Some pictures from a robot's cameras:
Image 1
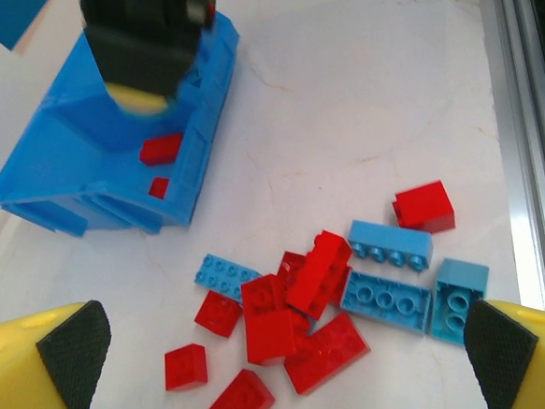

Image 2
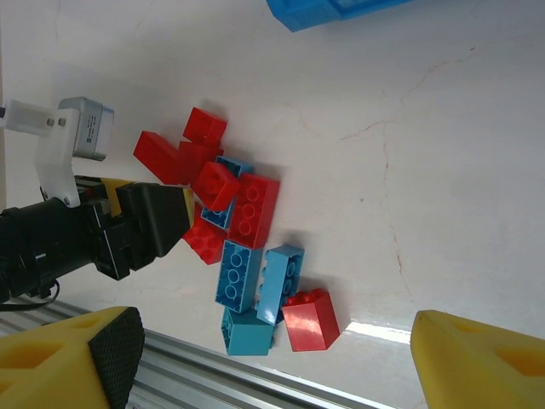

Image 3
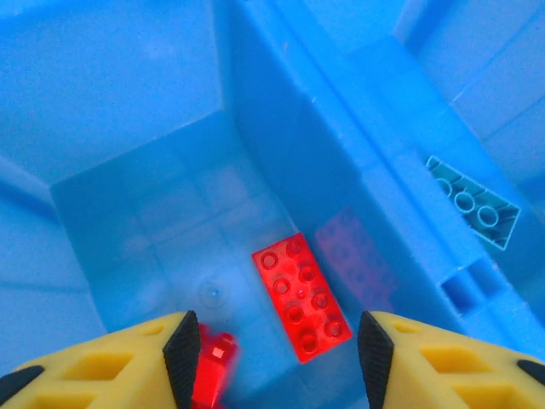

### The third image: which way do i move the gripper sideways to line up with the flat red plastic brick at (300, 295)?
right

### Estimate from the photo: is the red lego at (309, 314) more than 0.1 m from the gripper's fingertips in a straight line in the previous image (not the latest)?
Yes

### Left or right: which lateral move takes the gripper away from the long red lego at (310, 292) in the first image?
left

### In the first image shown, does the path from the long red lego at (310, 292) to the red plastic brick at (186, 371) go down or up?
down

